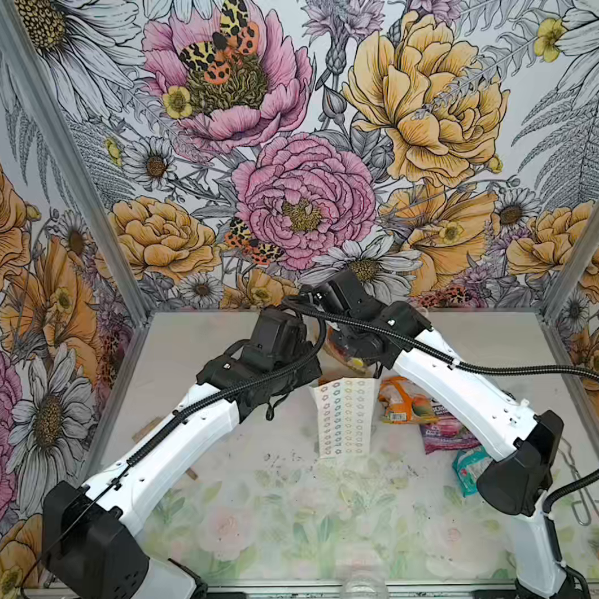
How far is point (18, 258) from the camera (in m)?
0.784
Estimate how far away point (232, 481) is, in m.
0.916
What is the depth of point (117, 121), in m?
0.876
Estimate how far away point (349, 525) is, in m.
0.859
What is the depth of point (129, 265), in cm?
114.8
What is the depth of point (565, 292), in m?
1.195
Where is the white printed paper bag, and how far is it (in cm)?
(344, 406), 81.4 cm
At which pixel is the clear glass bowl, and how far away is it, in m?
(364, 595), 0.789 m
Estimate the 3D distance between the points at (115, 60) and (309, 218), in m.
0.482
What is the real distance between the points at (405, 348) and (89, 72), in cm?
80.4
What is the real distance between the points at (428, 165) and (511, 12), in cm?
28.9
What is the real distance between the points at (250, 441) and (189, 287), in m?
0.500
